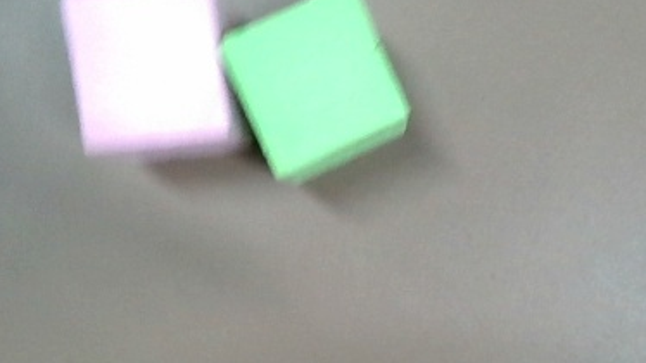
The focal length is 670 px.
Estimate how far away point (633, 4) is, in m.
0.337
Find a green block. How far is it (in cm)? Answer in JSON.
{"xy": [310, 71], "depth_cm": 27.5}
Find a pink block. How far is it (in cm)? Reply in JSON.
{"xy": [142, 35], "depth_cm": 27.0}
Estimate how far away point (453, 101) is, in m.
0.338
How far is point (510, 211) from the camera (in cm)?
34.7
